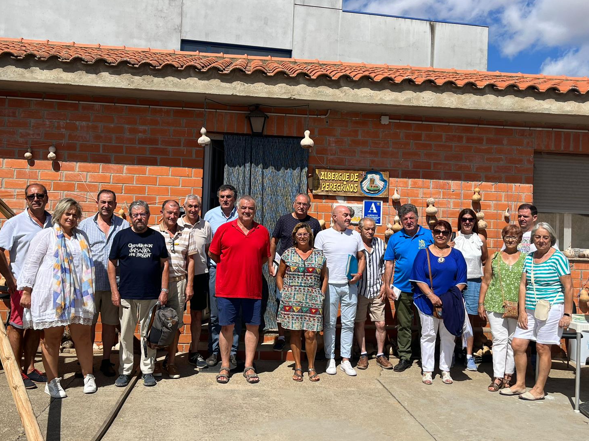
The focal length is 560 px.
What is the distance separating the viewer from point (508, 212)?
753 cm

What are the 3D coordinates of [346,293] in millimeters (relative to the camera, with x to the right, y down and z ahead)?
(578, 809, 6170)

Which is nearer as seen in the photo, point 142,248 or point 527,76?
point 142,248

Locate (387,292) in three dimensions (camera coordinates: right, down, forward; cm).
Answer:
(108, 83, 648)

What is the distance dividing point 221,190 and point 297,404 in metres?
2.54

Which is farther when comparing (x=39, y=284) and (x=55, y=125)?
(x=55, y=125)

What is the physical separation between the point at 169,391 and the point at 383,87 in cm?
427

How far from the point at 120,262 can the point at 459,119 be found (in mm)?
4770

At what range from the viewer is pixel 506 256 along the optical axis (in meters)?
5.98

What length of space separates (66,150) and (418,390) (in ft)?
16.4

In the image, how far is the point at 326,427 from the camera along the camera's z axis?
4599mm

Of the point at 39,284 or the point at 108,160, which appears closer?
the point at 39,284

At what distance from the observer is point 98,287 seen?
18.5 ft

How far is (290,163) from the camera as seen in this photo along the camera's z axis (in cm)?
720

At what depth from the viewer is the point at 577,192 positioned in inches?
308

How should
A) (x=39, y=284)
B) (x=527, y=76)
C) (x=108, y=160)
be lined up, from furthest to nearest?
(x=527, y=76) → (x=108, y=160) → (x=39, y=284)

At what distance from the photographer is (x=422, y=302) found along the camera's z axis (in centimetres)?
608

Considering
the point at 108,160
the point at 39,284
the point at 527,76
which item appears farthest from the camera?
the point at 527,76

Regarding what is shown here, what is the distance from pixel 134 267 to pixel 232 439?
1.97m

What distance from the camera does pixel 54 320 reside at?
4.92 m

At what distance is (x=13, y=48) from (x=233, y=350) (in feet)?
15.4

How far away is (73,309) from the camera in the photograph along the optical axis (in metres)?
5.06

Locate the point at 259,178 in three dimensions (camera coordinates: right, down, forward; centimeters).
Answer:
(-45, -55, 717)
